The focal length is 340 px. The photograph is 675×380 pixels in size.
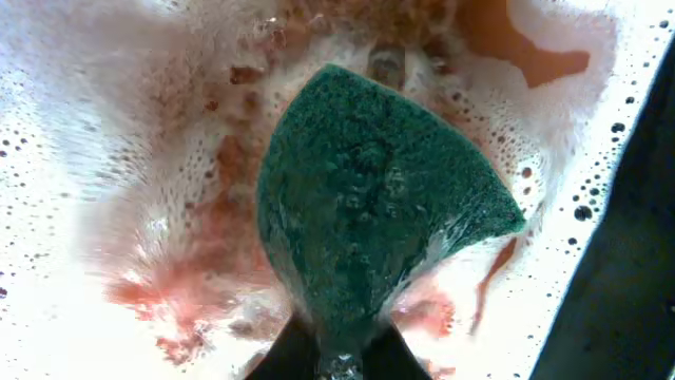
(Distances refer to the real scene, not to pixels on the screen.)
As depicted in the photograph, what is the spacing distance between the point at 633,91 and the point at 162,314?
140 mm

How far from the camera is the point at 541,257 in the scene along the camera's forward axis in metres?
0.10

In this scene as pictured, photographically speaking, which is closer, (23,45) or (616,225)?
(23,45)

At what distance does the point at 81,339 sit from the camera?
0.09 m

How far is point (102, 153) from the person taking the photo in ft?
0.27

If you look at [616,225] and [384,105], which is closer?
[384,105]

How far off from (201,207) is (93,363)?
0.182 ft

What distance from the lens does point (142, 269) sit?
0.09 metres

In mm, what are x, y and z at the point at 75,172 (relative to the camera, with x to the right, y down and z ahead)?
(-63, -4, 81)

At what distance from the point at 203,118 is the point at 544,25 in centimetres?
8.7

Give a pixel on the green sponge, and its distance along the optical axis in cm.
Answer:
(381,201), 7.3 cm

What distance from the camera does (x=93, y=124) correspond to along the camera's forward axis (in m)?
0.08

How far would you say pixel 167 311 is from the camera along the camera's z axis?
92mm

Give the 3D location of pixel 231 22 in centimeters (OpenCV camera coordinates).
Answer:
(-2.4, -3.8, 7.7)

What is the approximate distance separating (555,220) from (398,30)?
0.07 m

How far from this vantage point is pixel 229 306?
93 millimetres

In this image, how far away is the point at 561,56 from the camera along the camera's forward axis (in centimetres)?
8.7
